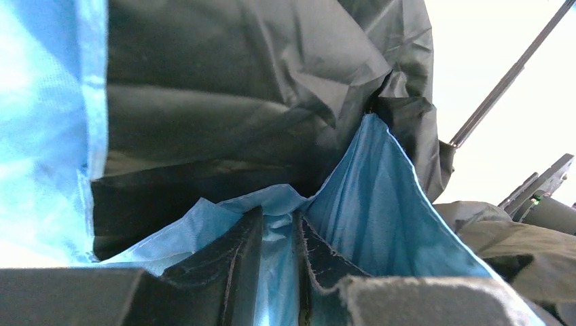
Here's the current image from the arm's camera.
Prompt: How far does point <507, 59> lie from the point of view of this shot? Answer in centimeters.
Response: 21 centimetres

Prompt: Determine whether point <274, 244> is located at a distance greater than 32 centimetres from the camera.
Response: No

Prompt: In this picture, how far from the camera is point <356, 48>? Answer in centimeters.
Response: 14 centimetres

Prompt: Does point <310, 269> sit beyond the 3 centimetres mark from the camera?
Response: Yes

Prompt: How much distance separates the camera from point <405, 215>? Answer in centimeters.
Response: 12 centimetres

Prompt: Any idea how far point <117, 79> is from point <356, 48>? Answer in centimeters.
Response: 10 centimetres

Prompt: Give me the depth of point <228, 36>. Answer in centimeters.
Response: 10 centimetres

